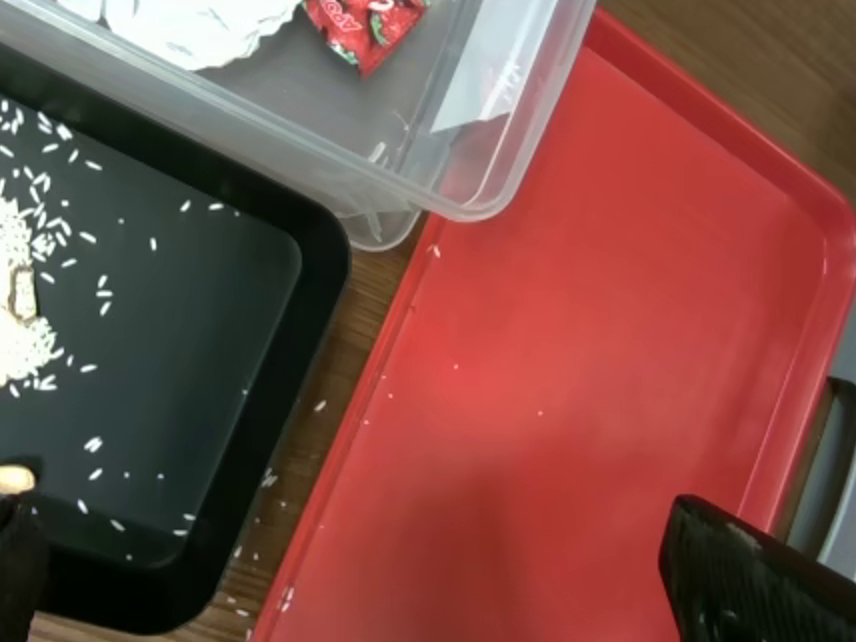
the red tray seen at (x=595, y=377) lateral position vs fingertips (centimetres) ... right 13.7
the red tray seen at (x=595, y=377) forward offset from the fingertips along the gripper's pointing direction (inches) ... 9.5
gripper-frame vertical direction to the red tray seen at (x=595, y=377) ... down
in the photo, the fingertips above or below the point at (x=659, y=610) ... above
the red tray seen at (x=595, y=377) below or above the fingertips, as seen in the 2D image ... above
